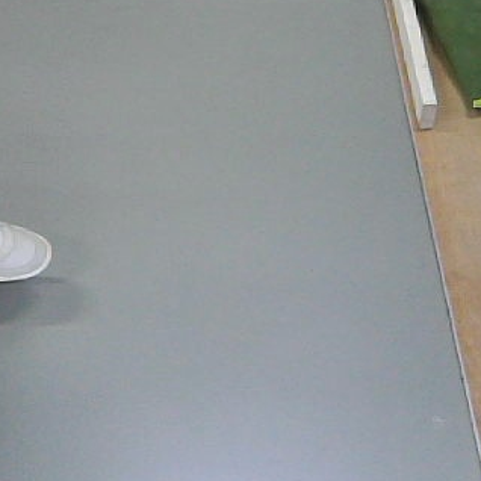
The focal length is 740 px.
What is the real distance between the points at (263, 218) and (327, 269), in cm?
17.7
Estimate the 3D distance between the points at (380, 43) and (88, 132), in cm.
77.5
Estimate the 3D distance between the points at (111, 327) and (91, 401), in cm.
15.2
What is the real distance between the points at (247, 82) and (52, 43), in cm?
55.2
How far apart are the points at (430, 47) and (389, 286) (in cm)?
69.3
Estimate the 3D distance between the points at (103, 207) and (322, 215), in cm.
47.3
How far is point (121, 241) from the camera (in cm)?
154.5
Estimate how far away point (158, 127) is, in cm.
176.5
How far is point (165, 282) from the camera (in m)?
1.497
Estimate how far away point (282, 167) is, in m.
1.681
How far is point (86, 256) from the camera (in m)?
1.518
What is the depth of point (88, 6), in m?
2.041
